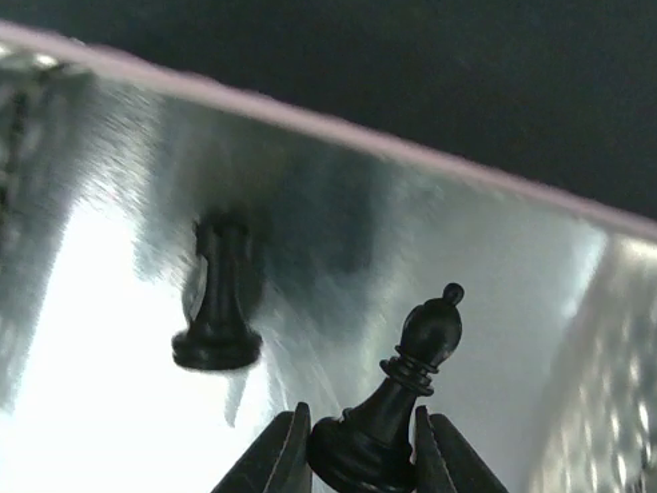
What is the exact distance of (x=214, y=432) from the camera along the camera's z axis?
0.398ft

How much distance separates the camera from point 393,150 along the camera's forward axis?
0.115 m

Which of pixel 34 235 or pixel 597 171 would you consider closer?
pixel 34 235

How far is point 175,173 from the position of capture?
0.107 meters

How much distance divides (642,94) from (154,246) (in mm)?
121

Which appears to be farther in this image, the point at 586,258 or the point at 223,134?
the point at 586,258

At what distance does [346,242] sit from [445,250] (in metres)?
0.025

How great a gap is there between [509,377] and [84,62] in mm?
121

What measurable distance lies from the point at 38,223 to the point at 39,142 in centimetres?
1.6

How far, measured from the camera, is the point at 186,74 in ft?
0.349

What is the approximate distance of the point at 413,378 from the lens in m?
0.085

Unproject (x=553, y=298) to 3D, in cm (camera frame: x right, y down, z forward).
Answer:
(5.8, 1.3, 13.1)

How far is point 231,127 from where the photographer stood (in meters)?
0.108

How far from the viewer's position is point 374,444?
3.21 inches

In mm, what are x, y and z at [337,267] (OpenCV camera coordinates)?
(2, 5, 116)

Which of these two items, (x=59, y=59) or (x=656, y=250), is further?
(x=656, y=250)

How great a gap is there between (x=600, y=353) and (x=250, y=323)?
0.309 feet

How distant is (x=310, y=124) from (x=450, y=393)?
0.076 m

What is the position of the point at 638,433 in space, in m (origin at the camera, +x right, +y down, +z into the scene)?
(0.091, 0.055, 0.145)

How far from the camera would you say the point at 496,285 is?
127mm

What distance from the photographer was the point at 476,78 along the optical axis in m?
0.117
